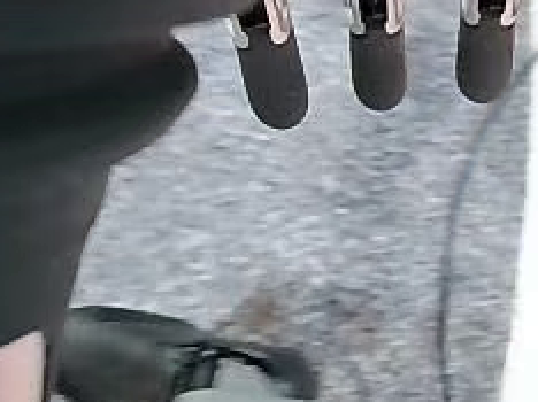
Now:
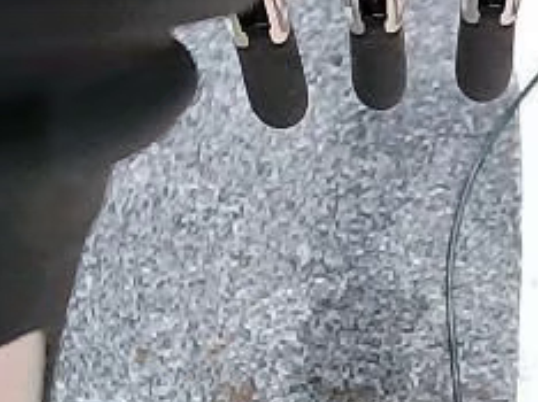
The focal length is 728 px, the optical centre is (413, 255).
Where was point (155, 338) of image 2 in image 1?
[183, 255]
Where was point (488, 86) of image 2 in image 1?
on the gripper
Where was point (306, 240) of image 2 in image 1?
[330, 171]
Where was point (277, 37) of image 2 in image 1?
on the gripper
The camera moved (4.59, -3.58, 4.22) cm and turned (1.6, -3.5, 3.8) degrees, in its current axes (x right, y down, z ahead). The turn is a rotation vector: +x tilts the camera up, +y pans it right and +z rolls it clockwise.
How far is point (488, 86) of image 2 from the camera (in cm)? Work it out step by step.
Match in image 1: it moves with the camera, so can't triangulate
Depth ≈ 19.3 cm
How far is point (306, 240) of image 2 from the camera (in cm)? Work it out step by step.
Match in image 1: (330, 171)
Lens distortion: small
Without the rotation = (330, 171) rotated by (-1.6, 3.5, -3.8) degrees = (370, 196)
Disparity in x = 370 - 306 = 64 px
Pixels from centre = 370 - 413 = -43 px
Depth = (focal length · move right - pixels from centre · move ahead) / disparity = (728 · 4.59 - (-43) · 4.22) / 64 = (3341.52 - (-181.46)) / 64 = 3522.98 / 64 = 55.0 cm
